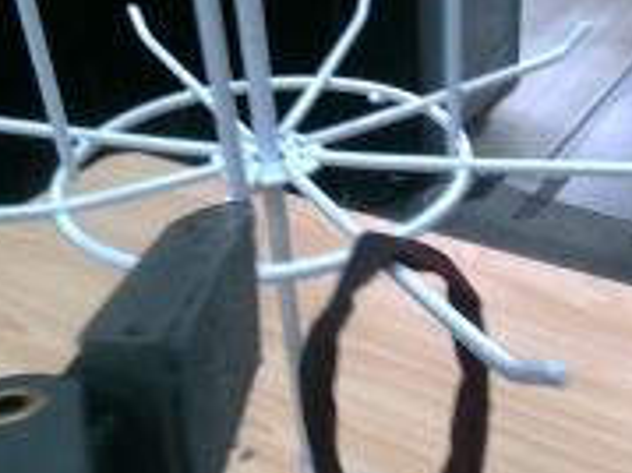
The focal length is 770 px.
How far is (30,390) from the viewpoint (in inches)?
2.78

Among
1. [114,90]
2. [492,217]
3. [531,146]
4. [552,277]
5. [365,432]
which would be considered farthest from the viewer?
[531,146]

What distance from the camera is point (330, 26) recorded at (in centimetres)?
142.8

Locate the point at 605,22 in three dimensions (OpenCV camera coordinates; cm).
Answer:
(103.4, -76.4, 261.8)

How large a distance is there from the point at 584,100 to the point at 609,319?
1.865 metres

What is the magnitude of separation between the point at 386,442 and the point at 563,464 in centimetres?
8.2

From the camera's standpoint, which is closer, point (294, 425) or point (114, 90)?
point (294, 425)

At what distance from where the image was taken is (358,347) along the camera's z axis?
42.2 cm

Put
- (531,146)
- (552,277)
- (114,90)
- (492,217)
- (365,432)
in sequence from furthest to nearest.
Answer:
(531,146) → (492,217) → (114,90) → (552,277) → (365,432)

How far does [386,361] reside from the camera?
40.8cm

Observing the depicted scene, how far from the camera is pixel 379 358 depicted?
413mm

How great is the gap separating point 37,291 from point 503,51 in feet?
5.920

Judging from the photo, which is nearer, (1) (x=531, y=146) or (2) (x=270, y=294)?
(2) (x=270, y=294)

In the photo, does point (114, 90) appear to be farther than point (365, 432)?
Yes

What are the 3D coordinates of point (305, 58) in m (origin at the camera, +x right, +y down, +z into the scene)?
(-0.016, -0.333, 1.437)

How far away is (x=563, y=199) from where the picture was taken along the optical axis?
5.605 feet

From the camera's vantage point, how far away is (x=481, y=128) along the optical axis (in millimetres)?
2058

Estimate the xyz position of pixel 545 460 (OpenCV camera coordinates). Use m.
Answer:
(0.105, 0.102, 0.342)

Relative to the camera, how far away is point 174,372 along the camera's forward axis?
71 mm

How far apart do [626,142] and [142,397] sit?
2.007 metres

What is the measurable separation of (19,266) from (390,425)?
29.0 cm

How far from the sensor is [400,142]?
169.3 cm

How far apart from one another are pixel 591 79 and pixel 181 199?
76.96 inches
